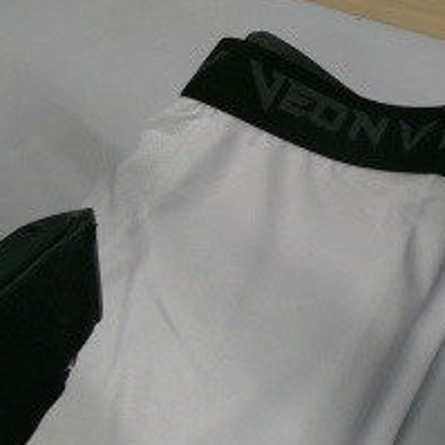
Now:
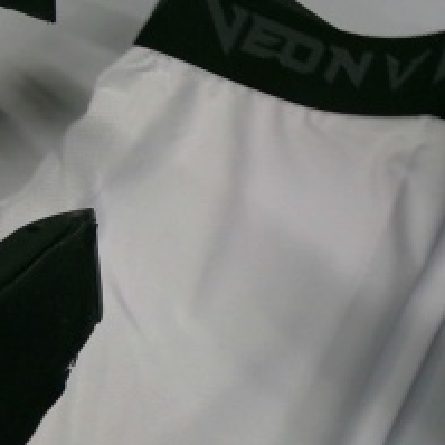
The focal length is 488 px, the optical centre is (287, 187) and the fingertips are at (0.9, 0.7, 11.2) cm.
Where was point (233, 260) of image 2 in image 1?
[266, 285]
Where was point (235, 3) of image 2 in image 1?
[274, 69]
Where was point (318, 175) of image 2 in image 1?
[340, 217]
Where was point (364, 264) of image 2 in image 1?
[381, 291]
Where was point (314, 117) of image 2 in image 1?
[338, 168]
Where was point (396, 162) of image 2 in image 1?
[407, 210]
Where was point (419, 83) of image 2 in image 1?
[427, 147]
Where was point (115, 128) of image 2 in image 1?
[162, 166]
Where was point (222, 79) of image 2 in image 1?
[261, 131]
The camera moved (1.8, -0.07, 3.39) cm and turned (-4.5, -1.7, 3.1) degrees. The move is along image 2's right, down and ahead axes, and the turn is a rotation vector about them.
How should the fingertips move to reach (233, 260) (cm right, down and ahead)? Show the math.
Same point in image 1: (266, 285)
Lens distortion: small
With the camera's turn undone = (266, 285) rotated by (4.5, 1.7, -3.1) degrees = (285, 246)
Shift in x = 285 - 233 = 52 px
Pixels from centre = 285 - 287 = -2 px
Depth = (focal length · move right - pixels from centre · move ahead) / shift = (488 · 1.8 - (-2) · 3.39) / 52 = (878.4 - (-6.78)) / 52 = 885.18 / 52 = 17.0 cm
Right of the camera = (x - centre x) · depth / focal length = (233 - 287) · 17.0 / 488 = -1.9 cm
Down from the camera = (y - centre y) · depth / focal length = (260 - 187) · 17.0 / 488 = 2.5 cm
From the fingertips = (right, down, depth) - fingertips = (-1.9, 2.5, 17.0) - (0.9, 0.7, 11.2) = (-2.8, 1.8, 5.8) cm
Between the fingers? no
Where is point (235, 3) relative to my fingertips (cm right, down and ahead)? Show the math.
Same point in image 1: (274, 69)
Lens distortion: small
With the camera's turn undone = (274, 69) rotated by (4.5, 1.7, -3.1) degrees = (281, 28)
Shift in x = 281 - 235 = 46 px
Pixels from centre = 281 - 287 = -6 px
Depth = (focal length · move right - pixels from centre · move ahead) / shift = (488 · 1.8 - (-6) · 3.39) / 46 = (878.4 - (-20.34)) / 46 = 898.74 / 46 = 19.5 cm
Right of the camera = (x - centre x) · depth / focal length = (235 - 287) · 19.5 / 488 = -2.1 cm
Down from the camera = (y - centre y) · depth / focal length = (3 - 187) · 19.5 / 488 = -7.4 cm
From the fingertips = (right, down, depth) - fingertips = (-2.1, -7.4, 19.5) - (0.9, 0.7, 11.2) = (-3.0, -8.1, 8.3) cm
Between the fingers? no
